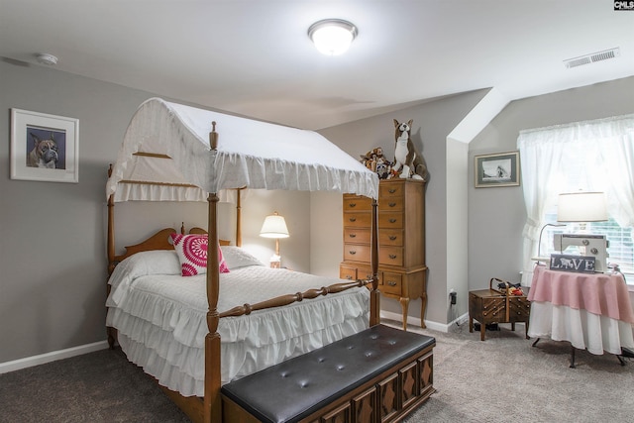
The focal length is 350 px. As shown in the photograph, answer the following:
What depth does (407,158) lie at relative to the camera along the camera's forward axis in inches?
155

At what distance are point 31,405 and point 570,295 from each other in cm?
419

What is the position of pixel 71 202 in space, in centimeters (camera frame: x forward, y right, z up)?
(320, -223, 8)

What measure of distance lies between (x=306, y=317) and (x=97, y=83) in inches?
117

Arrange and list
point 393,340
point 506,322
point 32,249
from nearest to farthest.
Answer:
point 393,340 → point 32,249 → point 506,322

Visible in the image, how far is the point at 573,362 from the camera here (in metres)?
2.93

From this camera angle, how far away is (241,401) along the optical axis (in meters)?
1.73

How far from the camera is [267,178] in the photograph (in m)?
2.04

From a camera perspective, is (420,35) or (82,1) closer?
(82,1)

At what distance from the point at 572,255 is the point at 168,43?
3.84 m

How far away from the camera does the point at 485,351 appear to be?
3301 mm

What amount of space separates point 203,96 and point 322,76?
4.63 feet

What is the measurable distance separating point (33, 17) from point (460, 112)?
3.71 metres

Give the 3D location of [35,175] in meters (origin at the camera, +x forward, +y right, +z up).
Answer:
(3.01, -2.42, 0.31)

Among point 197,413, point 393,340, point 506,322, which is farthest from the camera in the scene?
point 506,322

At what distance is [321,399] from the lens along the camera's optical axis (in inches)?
67.4

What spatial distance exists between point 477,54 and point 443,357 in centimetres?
262

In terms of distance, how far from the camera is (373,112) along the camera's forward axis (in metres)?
4.42

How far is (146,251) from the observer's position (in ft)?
11.4

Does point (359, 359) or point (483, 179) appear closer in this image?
point (359, 359)

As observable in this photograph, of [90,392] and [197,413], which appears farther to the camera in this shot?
[90,392]

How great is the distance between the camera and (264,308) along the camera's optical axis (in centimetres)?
209

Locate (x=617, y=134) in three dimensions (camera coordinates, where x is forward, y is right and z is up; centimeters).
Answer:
(338, 290, 74)
